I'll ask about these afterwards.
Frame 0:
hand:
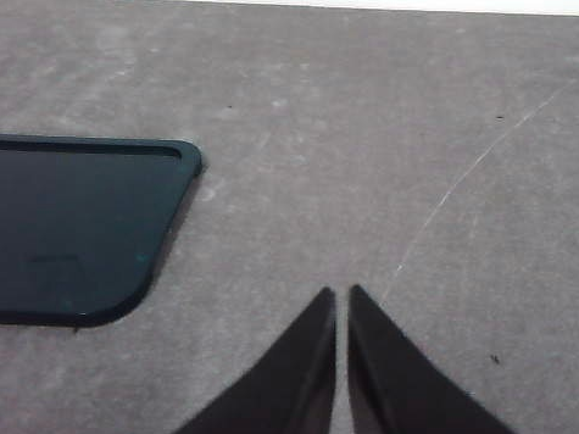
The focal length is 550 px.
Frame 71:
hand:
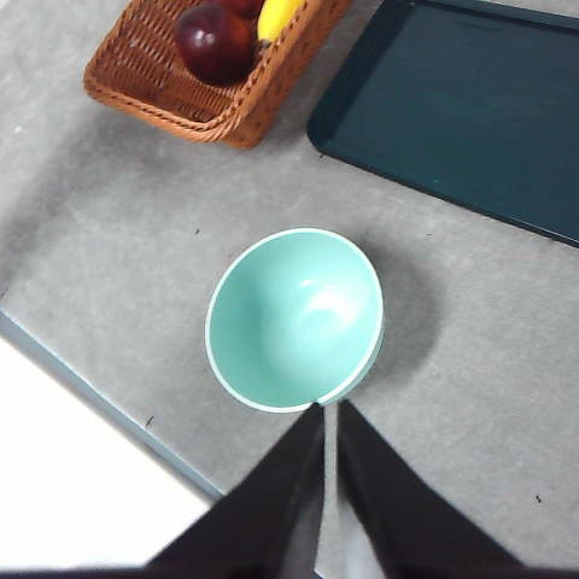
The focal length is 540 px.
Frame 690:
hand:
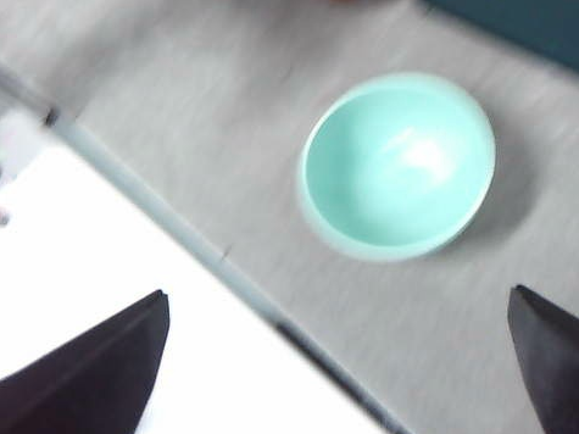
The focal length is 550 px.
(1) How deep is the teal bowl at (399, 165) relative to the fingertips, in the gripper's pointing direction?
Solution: 26.2 cm.
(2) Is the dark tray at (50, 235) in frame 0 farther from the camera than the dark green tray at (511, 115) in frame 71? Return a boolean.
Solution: False
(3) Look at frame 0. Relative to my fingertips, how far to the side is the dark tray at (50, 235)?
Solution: 16.1 cm to the left.
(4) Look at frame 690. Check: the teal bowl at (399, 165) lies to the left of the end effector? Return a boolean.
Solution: False
